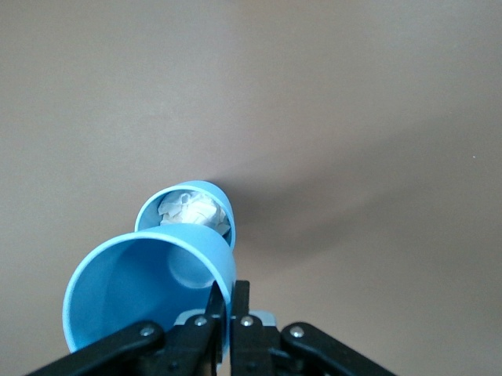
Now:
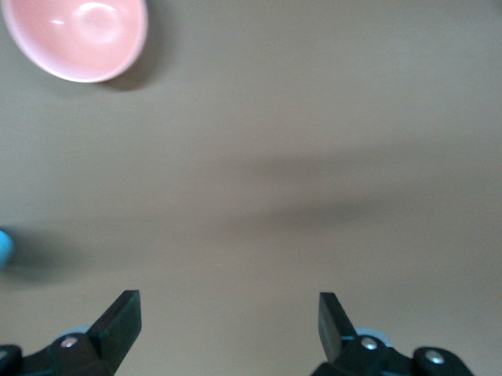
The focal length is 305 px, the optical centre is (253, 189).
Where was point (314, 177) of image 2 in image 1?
out of view
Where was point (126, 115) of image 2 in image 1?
out of view
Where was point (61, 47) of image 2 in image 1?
out of view
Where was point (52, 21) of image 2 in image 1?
out of view
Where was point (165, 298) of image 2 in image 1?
[421, 220]
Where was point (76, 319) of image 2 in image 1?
[318, 278]
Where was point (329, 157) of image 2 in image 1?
out of view
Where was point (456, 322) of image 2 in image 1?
out of view
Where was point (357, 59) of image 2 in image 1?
out of view
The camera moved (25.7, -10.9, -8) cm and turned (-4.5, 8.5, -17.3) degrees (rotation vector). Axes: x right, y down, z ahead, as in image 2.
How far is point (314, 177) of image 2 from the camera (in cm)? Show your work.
Same point in image 1: out of view, so can't triangulate
Depth by eye ≈ 42.9 cm
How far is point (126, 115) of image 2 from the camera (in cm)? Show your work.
Same point in image 1: out of view, so can't triangulate
Depth by eye ≈ 38.8 cm
